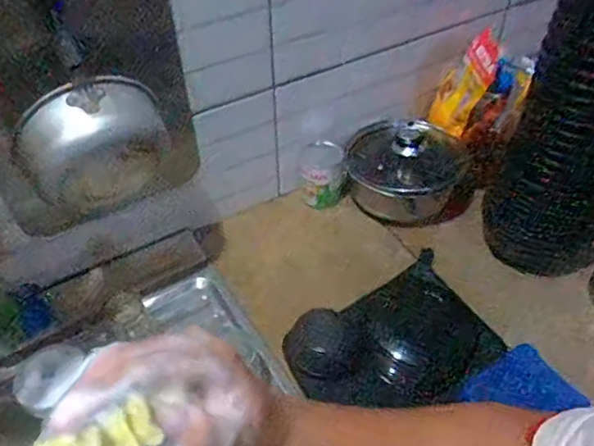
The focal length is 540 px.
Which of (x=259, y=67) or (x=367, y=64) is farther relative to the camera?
(x=367, y=64)

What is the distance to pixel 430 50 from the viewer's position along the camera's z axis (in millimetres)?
978

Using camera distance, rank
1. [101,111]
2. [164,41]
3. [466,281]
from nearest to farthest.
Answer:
[101,111] < [164,41] < [466,281]

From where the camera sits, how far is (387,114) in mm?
1070

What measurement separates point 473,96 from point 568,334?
0.424m

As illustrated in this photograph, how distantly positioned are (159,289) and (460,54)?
0.697m

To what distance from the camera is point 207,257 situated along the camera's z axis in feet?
3.149

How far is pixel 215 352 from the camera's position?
0.971ft

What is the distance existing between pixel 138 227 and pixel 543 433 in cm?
70.3

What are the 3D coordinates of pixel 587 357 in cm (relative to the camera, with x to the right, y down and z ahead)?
(46.5, 21.6, 87.5)

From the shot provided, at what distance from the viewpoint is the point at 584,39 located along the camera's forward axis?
0.808 meters

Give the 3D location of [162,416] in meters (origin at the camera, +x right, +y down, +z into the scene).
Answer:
(-0.064, 0.092, 0.255)

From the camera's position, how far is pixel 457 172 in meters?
0.936

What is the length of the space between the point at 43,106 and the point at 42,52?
6.2cm

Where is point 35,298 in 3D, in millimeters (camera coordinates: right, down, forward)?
(-416, 119, 847)

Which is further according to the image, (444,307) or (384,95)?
(384,95)

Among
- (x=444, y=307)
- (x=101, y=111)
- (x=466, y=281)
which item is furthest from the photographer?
(x=466, y=281)

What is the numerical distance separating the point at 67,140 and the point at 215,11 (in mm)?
283

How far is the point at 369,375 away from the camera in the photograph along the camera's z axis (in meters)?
0.763

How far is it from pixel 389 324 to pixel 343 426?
43.4cm

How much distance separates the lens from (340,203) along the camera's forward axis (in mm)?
983

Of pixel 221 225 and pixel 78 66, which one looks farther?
pixel 221 225

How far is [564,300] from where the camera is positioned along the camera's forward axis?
0.864 meters
